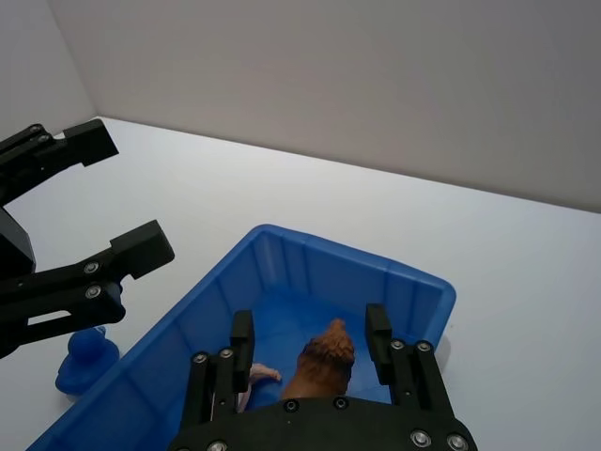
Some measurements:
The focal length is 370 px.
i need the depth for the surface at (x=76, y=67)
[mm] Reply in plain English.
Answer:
In this image, the depth of the surface at (x=76, y=67) is roughly 701 mm.
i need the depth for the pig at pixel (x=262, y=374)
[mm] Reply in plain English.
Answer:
In this image, the depth of the pig at pixel (x=262, y=374) is roughly 286 mm.
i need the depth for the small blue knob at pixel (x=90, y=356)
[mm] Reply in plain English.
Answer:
In this image, the depth of the small blue knob at pixel (x=90, y=356) is roughly 296 mm.
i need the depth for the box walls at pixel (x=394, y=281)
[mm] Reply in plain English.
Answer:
In this image, the depth of the box walls at pixel (x=394, y=281) is roughly 284 mm.
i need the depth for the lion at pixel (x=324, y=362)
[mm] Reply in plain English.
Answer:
In this image, the depth of the lion at pixel (x=324, y=362) is roughly 198 mm.
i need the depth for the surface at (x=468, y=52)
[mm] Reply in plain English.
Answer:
In this image, the depth of the surface at (x=468, y=52) is roughly 380 mm.
